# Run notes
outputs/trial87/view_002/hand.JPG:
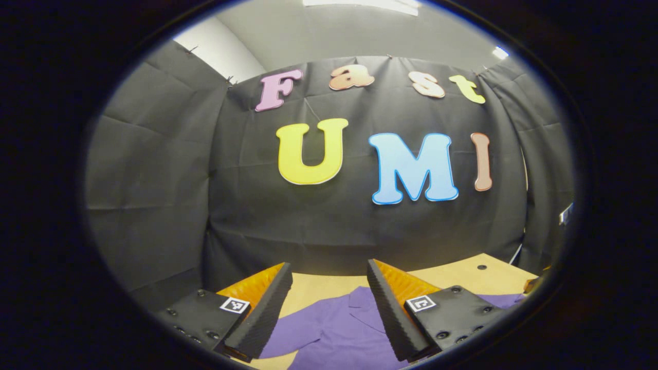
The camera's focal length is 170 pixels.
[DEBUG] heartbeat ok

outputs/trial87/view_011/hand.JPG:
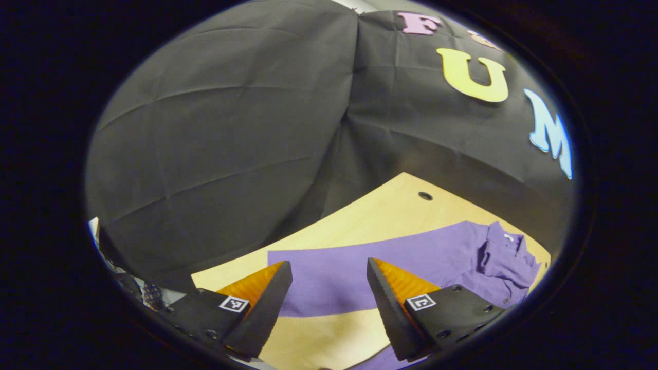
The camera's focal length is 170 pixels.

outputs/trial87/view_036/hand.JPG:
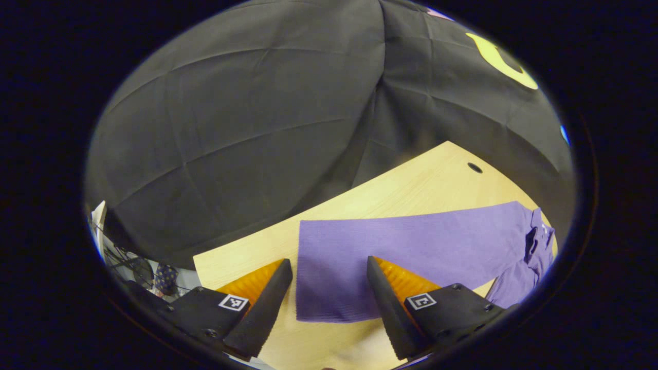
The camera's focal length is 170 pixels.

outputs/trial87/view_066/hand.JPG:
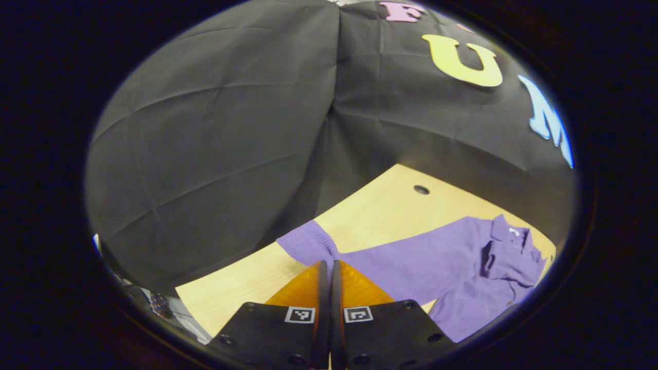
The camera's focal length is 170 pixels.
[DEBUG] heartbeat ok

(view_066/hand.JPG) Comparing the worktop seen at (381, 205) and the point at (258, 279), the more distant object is the worktop seen at (381, 205).
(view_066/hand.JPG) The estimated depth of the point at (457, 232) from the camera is 11.1 in.
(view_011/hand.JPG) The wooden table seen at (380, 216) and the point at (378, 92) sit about 28.5 in from each other.
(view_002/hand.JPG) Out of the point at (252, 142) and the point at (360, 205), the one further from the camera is the point at (252, 142).
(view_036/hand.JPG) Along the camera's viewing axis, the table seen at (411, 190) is 9.7 in out.
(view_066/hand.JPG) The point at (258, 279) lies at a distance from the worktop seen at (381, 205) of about 12.5 in.
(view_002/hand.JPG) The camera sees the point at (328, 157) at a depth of 28.1 in.
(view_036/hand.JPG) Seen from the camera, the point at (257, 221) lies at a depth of 27.7 in.
